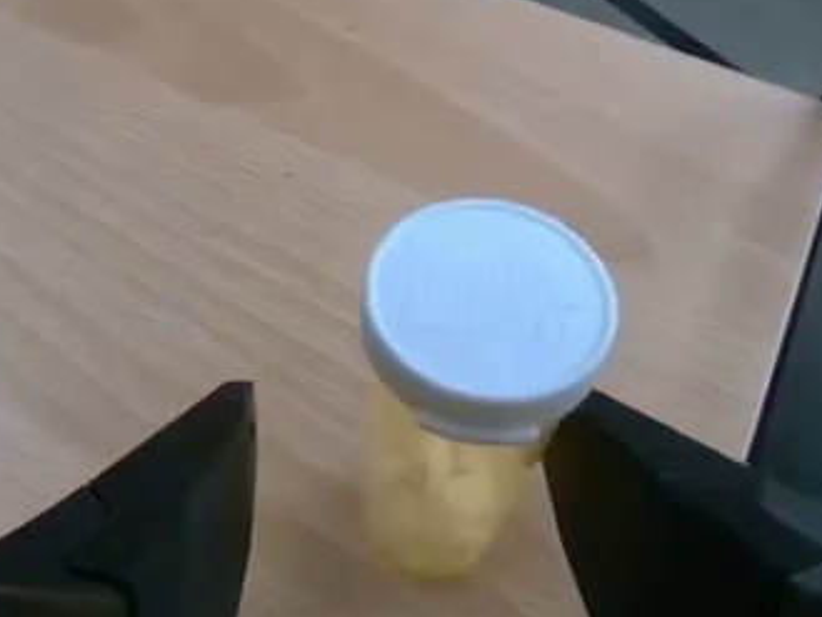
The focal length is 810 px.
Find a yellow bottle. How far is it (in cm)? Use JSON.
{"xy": [488, 286], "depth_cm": 8.7}
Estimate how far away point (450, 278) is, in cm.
8.7
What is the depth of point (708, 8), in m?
1.900
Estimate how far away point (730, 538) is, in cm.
6.5
